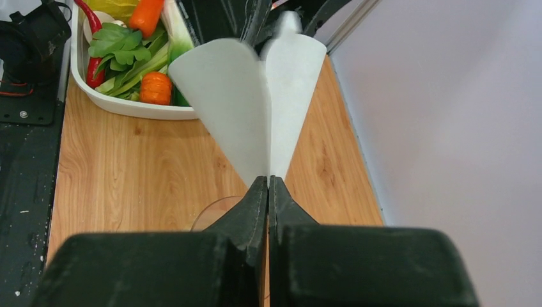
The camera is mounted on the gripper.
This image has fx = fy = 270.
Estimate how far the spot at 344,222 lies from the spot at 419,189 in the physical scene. 204 millimetres
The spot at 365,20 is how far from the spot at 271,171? 862 millimetres
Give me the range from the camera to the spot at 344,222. 659 millimetres
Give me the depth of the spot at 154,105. 464 millimetres
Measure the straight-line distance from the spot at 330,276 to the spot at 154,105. 486 millimetres
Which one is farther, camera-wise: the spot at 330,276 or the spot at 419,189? The spot at 419,189
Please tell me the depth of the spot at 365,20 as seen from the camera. 839 millimetres
